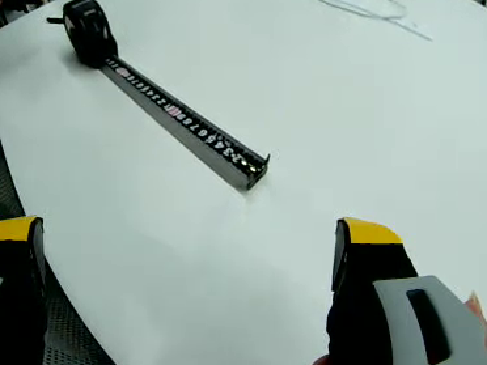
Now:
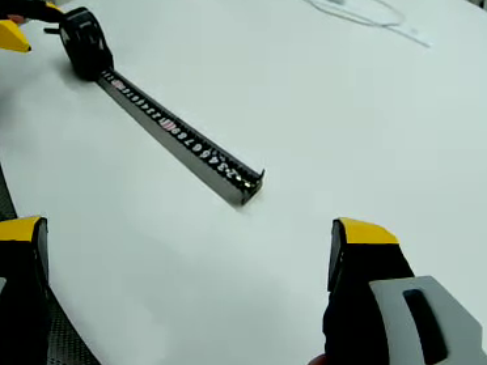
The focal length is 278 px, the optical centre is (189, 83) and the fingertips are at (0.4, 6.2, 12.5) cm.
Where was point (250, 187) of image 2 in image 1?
[256, 172]
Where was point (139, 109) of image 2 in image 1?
[144, 95]
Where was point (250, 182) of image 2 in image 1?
[256, 167]
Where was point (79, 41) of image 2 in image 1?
[83, 29]
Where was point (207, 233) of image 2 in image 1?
[212, 218]
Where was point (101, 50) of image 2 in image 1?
[105, 38]
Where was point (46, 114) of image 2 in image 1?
[50, 101]
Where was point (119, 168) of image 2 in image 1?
[124, 153]
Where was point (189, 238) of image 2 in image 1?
[194, 224]
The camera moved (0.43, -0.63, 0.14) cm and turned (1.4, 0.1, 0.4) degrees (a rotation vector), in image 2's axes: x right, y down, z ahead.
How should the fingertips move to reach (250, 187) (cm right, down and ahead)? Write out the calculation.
In image 1: (256, 172)
Lens distortion: small
With the camera's turn undone = (256, 172) rotated by (-1.4, -0.1, -0.4) degrees = (257, 179)
Parallax in y = 179 - 187 = -8 px, too small to triangulate
Depth by eye ~ 19.1 cm
Right of the camera ~ 4.5 cm
Down from the camera ~ 7.7 cm
Offset = (right, down, depth) - fingertips = (4.5, 7.7, 19.1) - (0.4, 6.2, 12.5) = (4.1, 1.5, 6.6) cm
Between the fingers? no
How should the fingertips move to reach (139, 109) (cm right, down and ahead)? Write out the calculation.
In image 1: (144, 95)
Lens distortion: small
With the camera's turn undone = (144, 95) rotated by (-1.4, -0.1, -0.4) degrees = (144, 102)
Parallax in y = 102 - 109 = -7 px, too small to triangulate
Depth by eye ~ 27.4 cm
Right of the camera ~ -5.1 cm
Down from the camera ~ 2.6 cm
Offset = (right, down, depth) - fingertips = (-5.1, 2.6, 27.4) - (0.4, 6.2, 12.5) = (-5.5, -3.6, 14.9) cm
Between the fingers? no
